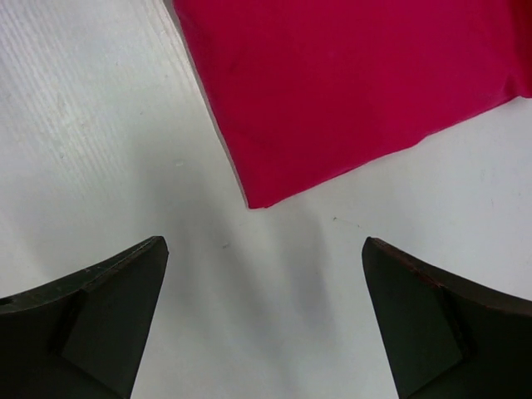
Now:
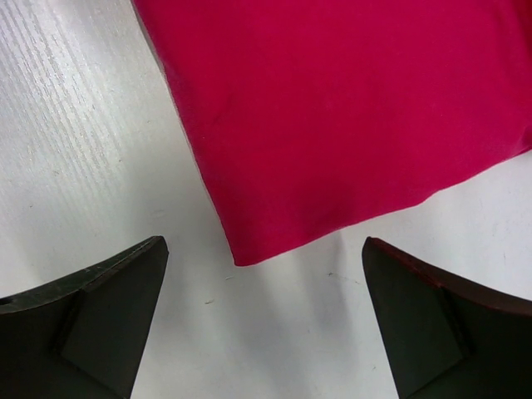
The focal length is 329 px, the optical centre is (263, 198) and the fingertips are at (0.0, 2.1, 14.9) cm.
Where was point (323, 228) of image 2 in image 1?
[326, 172]
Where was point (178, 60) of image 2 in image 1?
[197, 12]
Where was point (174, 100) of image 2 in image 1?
[189, 52]
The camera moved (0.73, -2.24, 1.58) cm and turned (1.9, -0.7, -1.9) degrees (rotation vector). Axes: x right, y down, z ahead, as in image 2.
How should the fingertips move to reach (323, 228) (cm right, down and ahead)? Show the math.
In image 1: (326, 172)
Lens distortion: small
With the camera's turn undone = (326, 172) rotated by (-1.9, 0.7, 1.9) degrees = (331, 185)
Parallax in y = 185 - 228 = -43 px
Pixels from centre = 185 - 198 = -13 px
Depth = (focal length × move down - pixels from centre × move ahead) / parallax = (329 × (-2.24) - (-13) × 1.58) / (-43) = (-736.96 - (-20.54)) / (-43) = -716.42 / (-43) = 16.7 cm
Right of the camera = (x - centre x) × depth / focal length = (323 - 263) × 16.7 / 329 = 3.0 cm
Down from the camera = (y - centre y) × depth / focal length = (228 - 198) × 16.7 / 329 = 1.5 cm
From the fingertips = (right, down, depth) - fingertips = (3.0, 1.5, 16.7) - (0.0, 2.1, 14.9) = (3.0, -0.6, 1.8) cm
Is that point where the fingertips would close? no
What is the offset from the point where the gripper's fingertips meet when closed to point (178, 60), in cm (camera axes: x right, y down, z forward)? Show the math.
In image 1: (197, 12)
Lens distortion: small
With the camera's turn undone = (197, 12) rotated by (-1.9, 0.7, 1.9) degrees = (208, 25)
Parallax in y = 25 - 60 = -35 px
Pixels from centre = 25 - 198 = -173 px
Depth = (focal length × move down - pixels from centre × move ahead) / parallax = (329 × (-2.24) - (-173) × 1.58) / (-35) = (-736.96 - (-273.34)) / (-35) = -463.62 / (-35) = 13.2 cm
Right of the camera = (x - centre x) × depth / focal length = (178 - 263) × 13.2 / 329 = -3.4 cm
Down from the camera = (y - centre y) × depth / focal length = (60 - 198) × 13.2 / 329 = -5.5 cm
From the fingertips = (right, down, depth) - fingertips = (-3.4, -5.5, 13.2) - (0.0, 2.1, 14.9) = (-3.4, -7.6, -1.7) cm
Is that point where the fingertips would close? no
